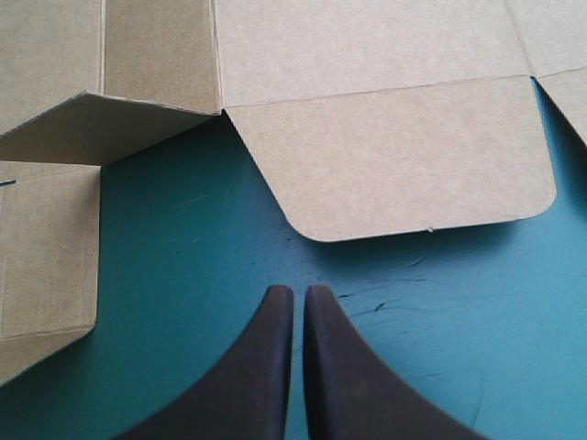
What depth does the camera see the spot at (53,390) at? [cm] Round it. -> Roughly 25 cm from the viewpoint.
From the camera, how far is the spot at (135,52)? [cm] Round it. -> It's 32 cm away.
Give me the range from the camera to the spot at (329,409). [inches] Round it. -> Its depth is about 3 in.
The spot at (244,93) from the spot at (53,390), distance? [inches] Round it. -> About 8 in.
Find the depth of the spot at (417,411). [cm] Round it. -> Roughly 7 cm from the viewpoint.
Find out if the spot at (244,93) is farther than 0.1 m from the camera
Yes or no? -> yes
